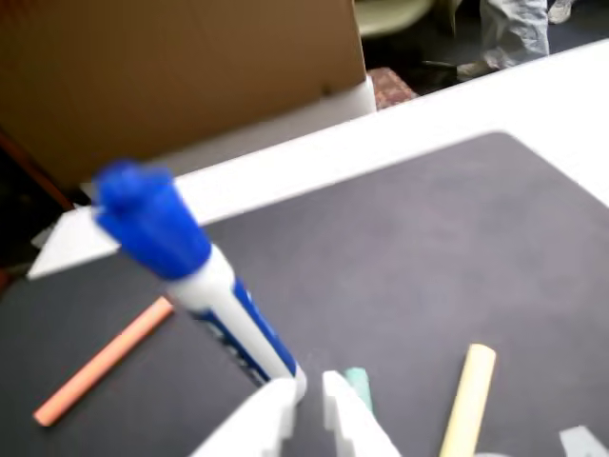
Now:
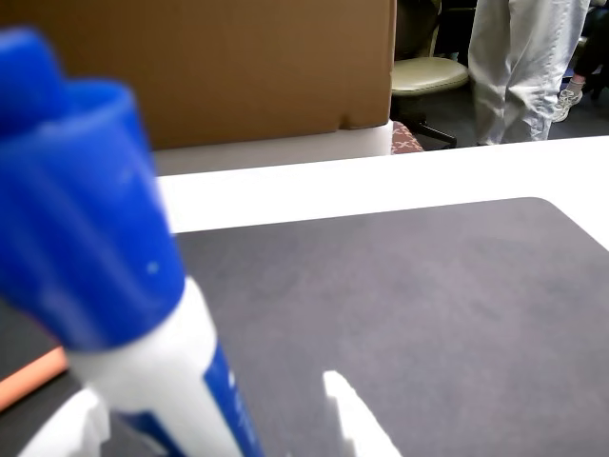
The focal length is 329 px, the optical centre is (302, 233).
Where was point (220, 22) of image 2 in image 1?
[192, 30]
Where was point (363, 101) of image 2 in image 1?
[337, 67]
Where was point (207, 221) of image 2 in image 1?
[224, 211]
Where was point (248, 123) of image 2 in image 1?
[239, 113]
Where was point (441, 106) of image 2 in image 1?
[435, 32]
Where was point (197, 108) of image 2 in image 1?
[192, 111]
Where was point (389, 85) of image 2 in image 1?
[358, 46]
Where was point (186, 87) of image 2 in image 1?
[178, 94]
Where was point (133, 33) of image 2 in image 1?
[122, 60]
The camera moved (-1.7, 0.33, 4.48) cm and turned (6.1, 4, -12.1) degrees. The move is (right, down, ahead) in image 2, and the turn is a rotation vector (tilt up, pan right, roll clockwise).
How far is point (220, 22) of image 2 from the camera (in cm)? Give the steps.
In image 1: (192, 30)
Lens distortion: small
Without the rotation = (192, 30) rotated by (-6.1, -4, 12.1) degrees = (214, 52)
Shift in y = 52 - 22 = 30 px
Pixels from centre = 52 - 233 = -181 px
Depth = (focal length · move down - pixels from centre · move ahead) / shift = (329 · 0.33 - (-181) · 4.48) / 30 = (108.57 - (-810.88)) / 30 = 919.45 / 30 = 30.6 cm
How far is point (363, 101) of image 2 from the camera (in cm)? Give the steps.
In image 1: (337, 67)
Lens distortion: small
Without the rotation = (337, 67) rotated by (-6.1, -4, 12.1) degrees = (342, 118)
Shift in x = 342 - 363 = -21 px
Pixels from centre = 342 - 302 = 40 px
Depth = (focal length · move right - pixels from centre · move ahead) / shift = (329 · (-1.7) - 40 · 4.48) / (-21) = (-559.3 - 179.2) / (-21) = -738.5 / (-21) = 35.2 cm
